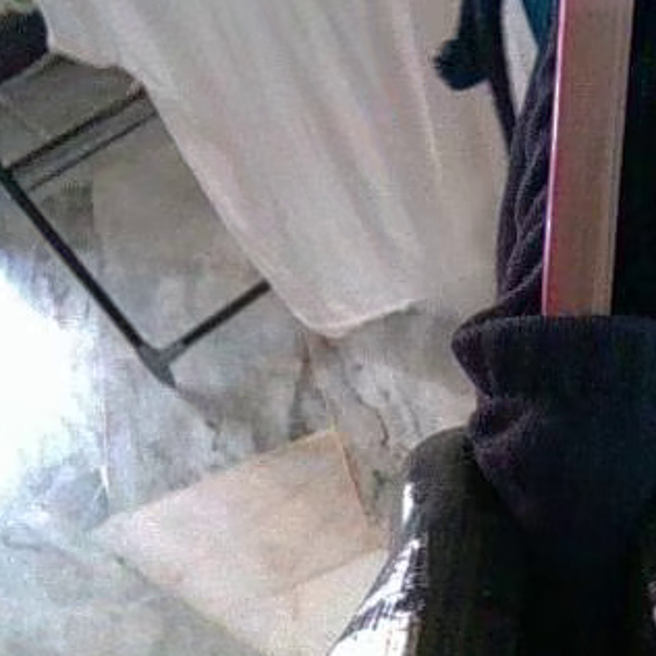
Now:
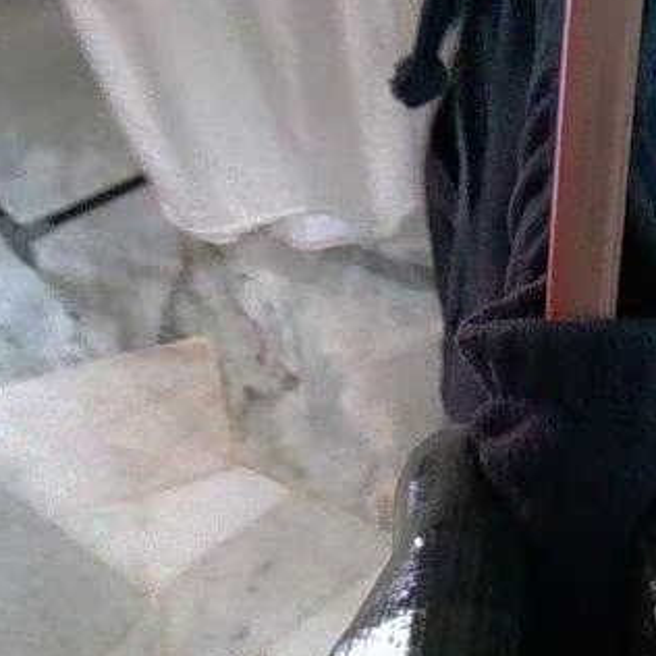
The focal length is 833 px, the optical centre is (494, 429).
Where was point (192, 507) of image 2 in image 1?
[338, 593]
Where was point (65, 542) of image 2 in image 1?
[228, 639]
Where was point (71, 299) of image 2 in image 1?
[208, 411]
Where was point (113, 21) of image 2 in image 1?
[221, 160]
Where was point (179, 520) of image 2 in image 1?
[328, 606]
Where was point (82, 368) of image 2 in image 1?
[224, 473]
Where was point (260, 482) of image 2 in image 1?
hidden
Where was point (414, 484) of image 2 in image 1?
on the gripper
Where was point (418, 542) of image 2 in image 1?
on the gripper
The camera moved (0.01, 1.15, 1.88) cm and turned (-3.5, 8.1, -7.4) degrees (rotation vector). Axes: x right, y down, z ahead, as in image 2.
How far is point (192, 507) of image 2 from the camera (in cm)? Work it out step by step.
In image 1: (338, 593)
Lens distortion: small
Corrected for the turn = (338, 593) rotated by (3.5, -8.1, 7.4) degrees = (197, 516)
Parallax in y = 516 - 507 = 9 px, too small to triangulate
Estimated depth: about 92.2 cm
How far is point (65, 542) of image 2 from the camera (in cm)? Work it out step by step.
In image 1: (228, 639)
Lens distortion: small
Corrected for the turn = (228, 639) rotated by (3.5, -8.1, 7.4) degrees = (72, 551)
Parallax in y = 551 - 542 = 9 px, too small to triangulate
Estimated depth: about 89.5 cm
